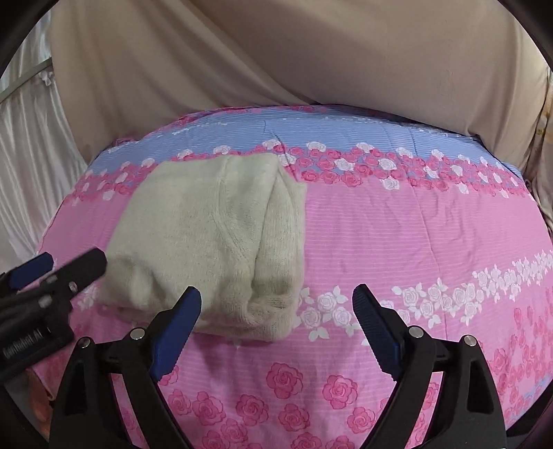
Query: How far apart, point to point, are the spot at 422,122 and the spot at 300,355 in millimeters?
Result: 561 millimetres.
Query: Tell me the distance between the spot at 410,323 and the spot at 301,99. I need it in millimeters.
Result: 558 millimetres.
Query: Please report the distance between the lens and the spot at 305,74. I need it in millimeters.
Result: 406 millimetres.
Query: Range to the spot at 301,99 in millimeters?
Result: 502 millimetres.
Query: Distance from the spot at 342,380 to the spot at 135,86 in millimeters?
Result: 799 millimetres.
